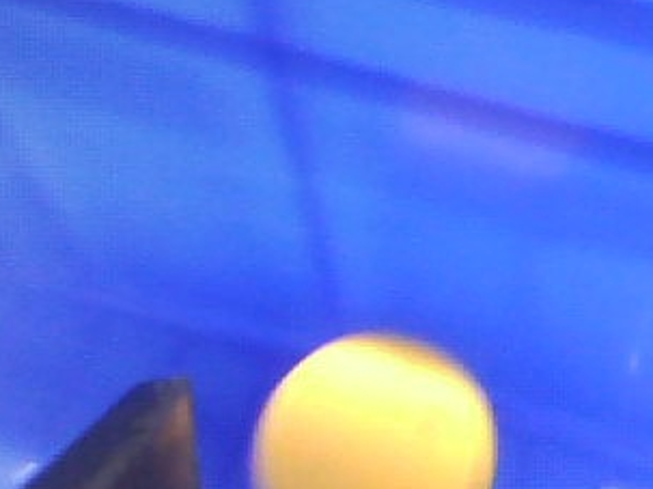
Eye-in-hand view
In this picture, how far from the camera is pixel (440, 100) (cm)?
Estimated at 14.4cm.

How far away does pixel (529, 121) sit from the point where this was shot (cm)?
About 14.0cm from the camera.

Nearer to camera: pixel (522, 59), or pixel (35, 50)?
It looks like pixel (522, 59) is nearer.

Please report the distance between the lens and pixel (643, 192). Report lengths in cm.
Estimated at 14.6cm.

quick check: pixel (348, 487) or pixel (585, 455) closer to cam?
Closer: pixel (348, 487)

Find the distance between pixel (522, 59) and pixel (643, 192). Report lengths in cm.
About 3.0cm.

